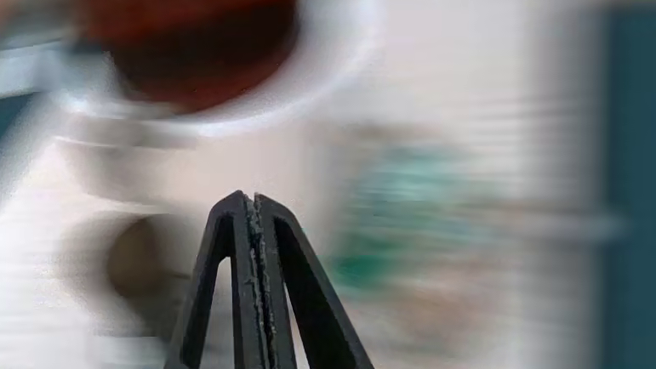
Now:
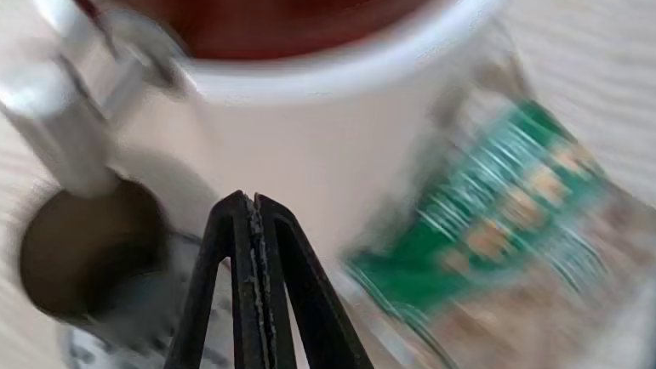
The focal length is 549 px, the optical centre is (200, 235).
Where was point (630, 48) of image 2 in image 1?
[495, 107]
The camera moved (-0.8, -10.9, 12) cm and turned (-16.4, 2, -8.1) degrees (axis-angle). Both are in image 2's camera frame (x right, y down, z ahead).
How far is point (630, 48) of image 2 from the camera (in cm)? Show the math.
In image 1: (495, 107)
Lens distortion: too large to triangulate
Depth ~ 41.5 cm
